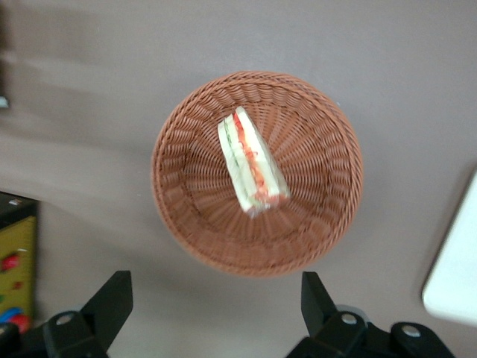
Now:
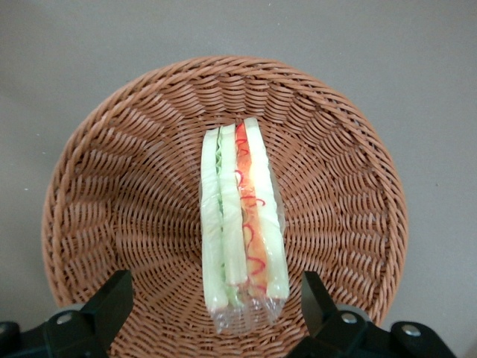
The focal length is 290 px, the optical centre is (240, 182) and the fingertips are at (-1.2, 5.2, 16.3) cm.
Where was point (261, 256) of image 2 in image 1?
[260, 179]
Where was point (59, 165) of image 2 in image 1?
[153, 156]
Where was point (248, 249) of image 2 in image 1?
[255, 178]
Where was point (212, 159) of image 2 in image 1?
[225, 140]
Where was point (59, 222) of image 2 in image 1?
[160, 185]
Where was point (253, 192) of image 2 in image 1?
[250, 150]
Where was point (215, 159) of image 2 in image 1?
[227, 139]
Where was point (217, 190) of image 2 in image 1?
[232, 155]
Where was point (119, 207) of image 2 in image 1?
[188, 170]
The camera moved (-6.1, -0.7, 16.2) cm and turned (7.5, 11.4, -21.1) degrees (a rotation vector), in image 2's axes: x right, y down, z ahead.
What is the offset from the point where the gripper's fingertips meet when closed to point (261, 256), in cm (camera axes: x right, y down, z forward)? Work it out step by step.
Match in image 1: (260, 179)
Lens distortion: small
Corrected for the turn = (260, 179) rotated by (-7.5, -11.4, 21.1) degrees = (196, 213)
Parallax in x = 196 − 261 = -65 px
Pixels from centre = 196 − 240 = -44 px
Depth = (focal length × move right − pixels from centre × move ahead) ÷ parallax = (290 × (-6.1) − (-44) × 16.2) ÷ (-65) = (-1769 − (-712.8)) ÷ (-65) = -1056.2 ÷ (-65) = 16.2 cm
Right of the camera = (x − centre x) × depth ÷ focal length = (261 − 240) × 16.2 ÷ 290 = 1.2 cm
Down from the camera = (y − centre y) × depth ÷ focal length = (256 − 182) × 16.2 ÷ 290 = 4.1 cm
Offset = (right, down, depth) − fingertips = (1.2, 4.1, 16.2) − (-1.2, 5.2, 16.3) = (2.4, -1.1, -0.1) cm
Would the fingertips close on that exact spot? maybe
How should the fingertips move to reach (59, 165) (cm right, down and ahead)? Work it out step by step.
Match in image 1: (153, 156)
Lens distortion: too large to triangulate
Depth ≈ 21.9 cm
Right of the camera = (x − centre x) × depth ÷ focal length = (59 − 240) × 21.9 ÷ 290 = -13.7 cm
Down from the camera = (y − centre y) × depth ÷ focal length = (165 − 182) × 21.9 ÷ 290 = -1.3 cm
Offset = (right, down, depth) − fingertips = (-13.7, -1.3, 21.9) − (-1.2, 5.2, 16.3) = (-12.5, -6.5, 5.6) cm
Would the fingertips close on that exact spot? no
